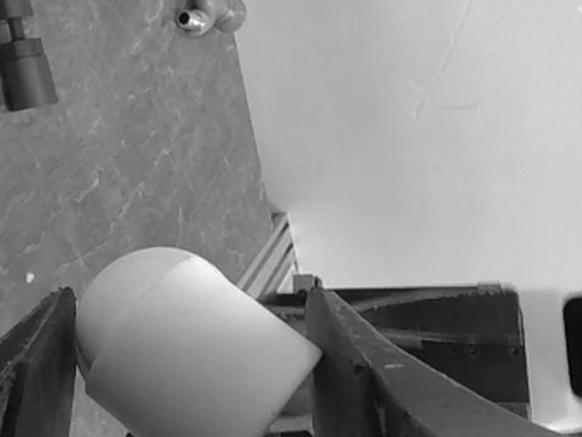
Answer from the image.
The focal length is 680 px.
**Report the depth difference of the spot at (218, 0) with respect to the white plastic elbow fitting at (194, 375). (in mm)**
554

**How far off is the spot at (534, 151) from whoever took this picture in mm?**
809

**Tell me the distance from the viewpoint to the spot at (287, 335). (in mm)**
122

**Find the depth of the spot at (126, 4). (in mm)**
542

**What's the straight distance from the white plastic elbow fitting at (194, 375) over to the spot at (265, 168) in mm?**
764

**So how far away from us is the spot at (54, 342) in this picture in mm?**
115

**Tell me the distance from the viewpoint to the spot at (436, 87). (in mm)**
802

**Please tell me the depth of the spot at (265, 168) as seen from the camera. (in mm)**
871

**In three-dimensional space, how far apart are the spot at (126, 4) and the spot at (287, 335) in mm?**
483

